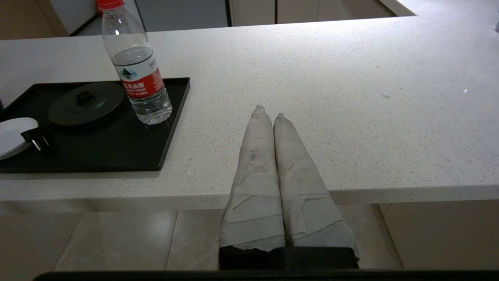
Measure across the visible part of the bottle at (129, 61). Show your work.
Real span: about 6.2 cm
Edge pixels: (114, 67), (153, 52)
Span in the image = sqrt((153 - 114)^2 + (67 - 52)^2) = 42 px
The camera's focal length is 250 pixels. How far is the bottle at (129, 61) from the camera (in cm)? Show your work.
Distance from the camera = focal length * real span / span in the image = 250 * 6.2 / 42 = 36.9 cm
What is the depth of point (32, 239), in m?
1.009
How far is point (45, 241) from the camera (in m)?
1.067
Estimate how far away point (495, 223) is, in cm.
60.8
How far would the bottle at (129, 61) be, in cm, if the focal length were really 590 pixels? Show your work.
Distance from the camera = focal length * real span / span in the image = 590 * 6.2 / 42 = 87.1 cm
